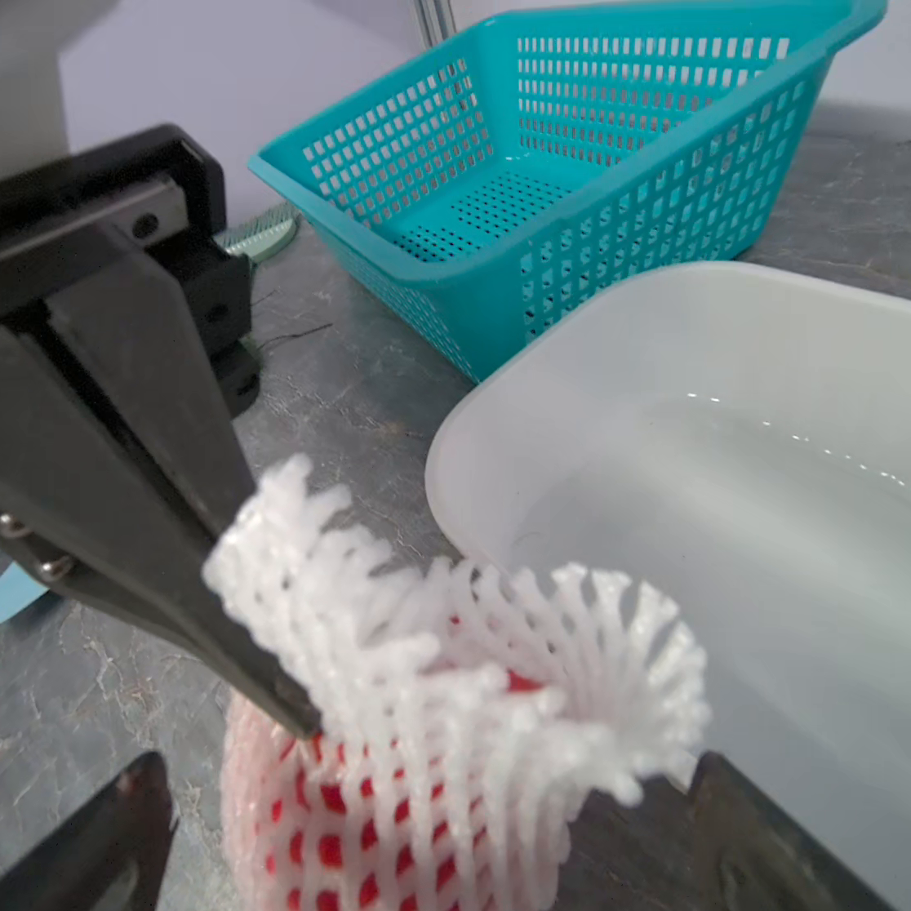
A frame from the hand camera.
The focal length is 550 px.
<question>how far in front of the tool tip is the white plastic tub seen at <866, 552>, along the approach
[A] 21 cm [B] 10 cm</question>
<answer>B</answer>
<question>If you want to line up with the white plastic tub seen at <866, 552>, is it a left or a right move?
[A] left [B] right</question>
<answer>B</answer>
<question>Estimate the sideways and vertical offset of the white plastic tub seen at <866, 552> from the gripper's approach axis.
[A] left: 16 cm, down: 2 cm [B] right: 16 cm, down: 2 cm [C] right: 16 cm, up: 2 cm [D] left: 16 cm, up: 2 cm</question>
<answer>B</answer>
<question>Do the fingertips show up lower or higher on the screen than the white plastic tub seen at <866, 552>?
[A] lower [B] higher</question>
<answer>A</answer>
